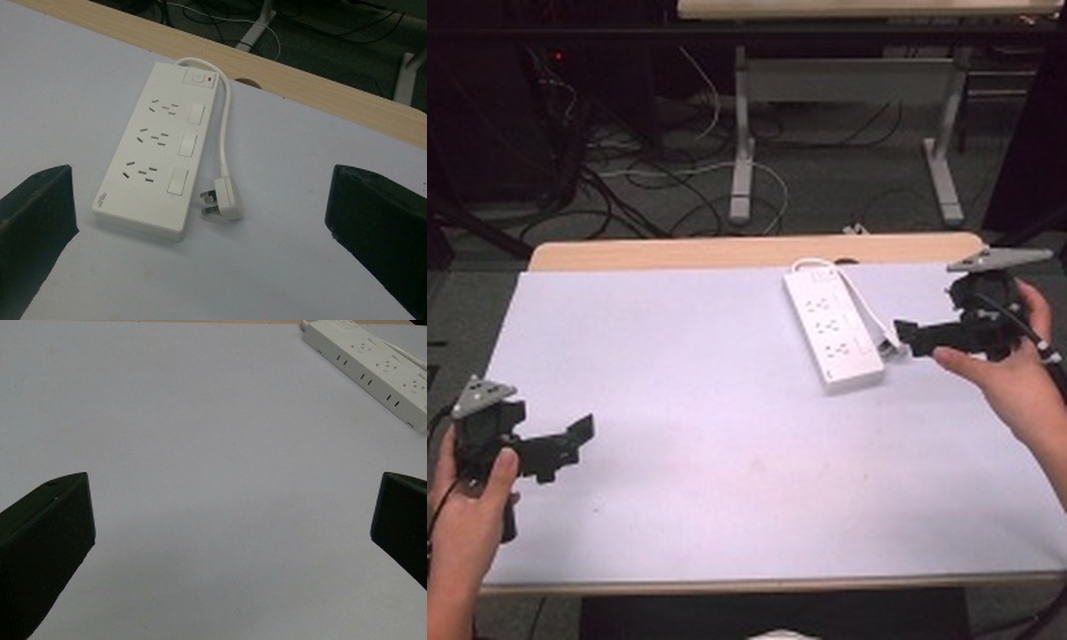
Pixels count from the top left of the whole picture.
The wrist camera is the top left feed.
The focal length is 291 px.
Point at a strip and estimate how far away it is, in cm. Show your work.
Location: (154, 156)
Edge pixels: (125, 134), (200, 158)
Size in pixels = √((200 - 125)² + (158 - 134)²) = 79 px
True size ≈ 8.3 cm
Distance from the camera = focal length · true size / size in pixels = 291 · 8.3 / 79 = 30.6 cm
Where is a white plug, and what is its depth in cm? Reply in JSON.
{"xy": [221, 199], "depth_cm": 26.1}
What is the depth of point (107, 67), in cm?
40.3
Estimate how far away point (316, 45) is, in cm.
149.1
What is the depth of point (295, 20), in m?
1.61
